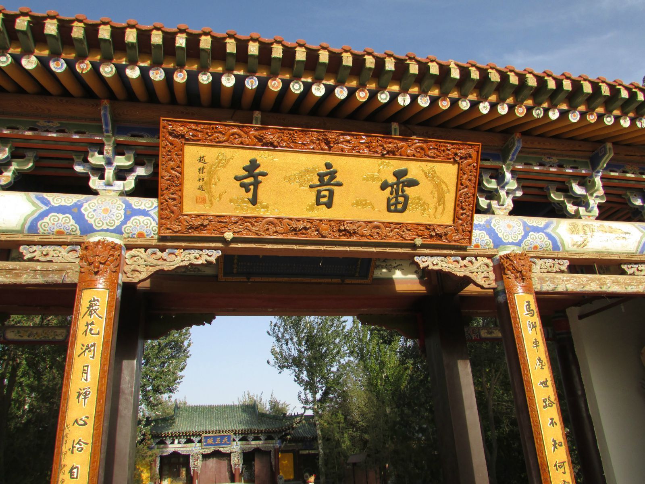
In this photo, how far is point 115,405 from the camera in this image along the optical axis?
5500 millimetres

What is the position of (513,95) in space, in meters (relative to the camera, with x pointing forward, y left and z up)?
(5.26, -2.09, 1.60)

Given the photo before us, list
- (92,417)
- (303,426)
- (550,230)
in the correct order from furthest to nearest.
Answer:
(303,426)
(550,230)
(92,417)

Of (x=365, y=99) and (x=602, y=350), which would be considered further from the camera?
(x=602, y=350)

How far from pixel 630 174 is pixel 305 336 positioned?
65.6 feet

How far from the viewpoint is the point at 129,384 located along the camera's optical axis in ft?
18.4

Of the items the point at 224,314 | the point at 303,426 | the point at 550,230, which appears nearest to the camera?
the point at 550,230

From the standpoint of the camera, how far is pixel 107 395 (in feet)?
12.8

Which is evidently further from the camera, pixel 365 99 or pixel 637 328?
pixel 637 328

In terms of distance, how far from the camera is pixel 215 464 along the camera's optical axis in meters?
26.8

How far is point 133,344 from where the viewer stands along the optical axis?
589 centimetres

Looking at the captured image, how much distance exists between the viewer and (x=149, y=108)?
16.4ft

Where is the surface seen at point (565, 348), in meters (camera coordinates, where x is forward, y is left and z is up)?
(8.13, -4.11, -1.80)

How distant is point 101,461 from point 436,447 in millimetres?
12018

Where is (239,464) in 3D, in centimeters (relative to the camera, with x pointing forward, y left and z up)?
(2653, 457, -1228)

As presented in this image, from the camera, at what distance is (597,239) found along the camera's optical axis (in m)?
5.69

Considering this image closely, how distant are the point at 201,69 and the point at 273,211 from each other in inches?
59.8

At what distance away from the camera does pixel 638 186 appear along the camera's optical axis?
21.2ft

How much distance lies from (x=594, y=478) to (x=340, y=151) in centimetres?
643

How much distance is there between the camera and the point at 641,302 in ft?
24.6

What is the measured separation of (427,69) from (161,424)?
26131mm

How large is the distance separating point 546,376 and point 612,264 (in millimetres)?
2048

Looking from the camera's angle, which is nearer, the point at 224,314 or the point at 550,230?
the point at 550,230
